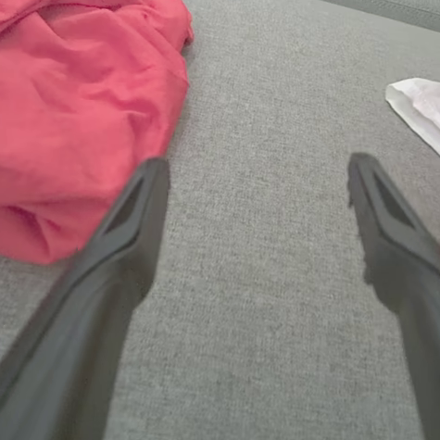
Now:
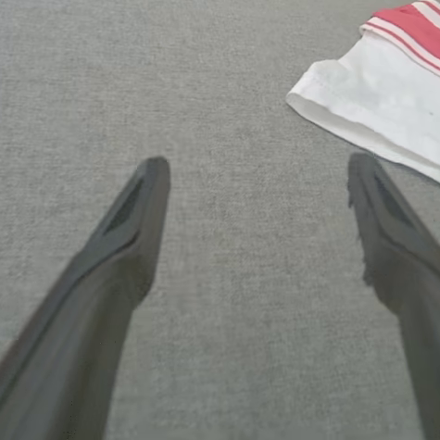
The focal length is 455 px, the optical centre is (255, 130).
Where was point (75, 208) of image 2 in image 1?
[334, 199]
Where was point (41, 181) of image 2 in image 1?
[309, 174]
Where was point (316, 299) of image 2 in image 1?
out of view
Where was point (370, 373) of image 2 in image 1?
out of view
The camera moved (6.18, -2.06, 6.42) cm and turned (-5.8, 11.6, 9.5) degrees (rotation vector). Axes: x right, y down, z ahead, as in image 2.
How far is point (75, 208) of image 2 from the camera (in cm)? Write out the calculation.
Match in image 1: (334, 199)
Lens distortion: small
With the camera's turn undone = (334, 199) rotated by (5.8, -11.6, -9.5) degrees = (247, 146)
Parallax in x = 247 - 75 = 172 px
Pixels from centre = 247 - 255 = -8 px
Depth = (focal length × move right - pixels from centre × move ahead) / parallax = (455 × 6.18 - (-8) × 6.42) / 172 = (2811.9 - (-51.36)) / 172 = 2863.26 / 172 = 16.6 cm
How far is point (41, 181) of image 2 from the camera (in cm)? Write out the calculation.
Match in image 1: (309, 174)
Lens distortion: small
With the camera's turn undone = (309, 174) rotated by (5.8, -11.6, -9.5) degrees = (220, 126)
Parallax in x = 220 - 41 = 179 px
Pixels from centre = 220 - 255 = -35 px
Depth = (focal length × move right - pixels from centre × move ahead) / parallax = (455 × 6.18 - (-35) × 6.42) / 179 = (2811.9 - (-224.7)) / 179 = 3036.6 / 179 = 17.0 cm
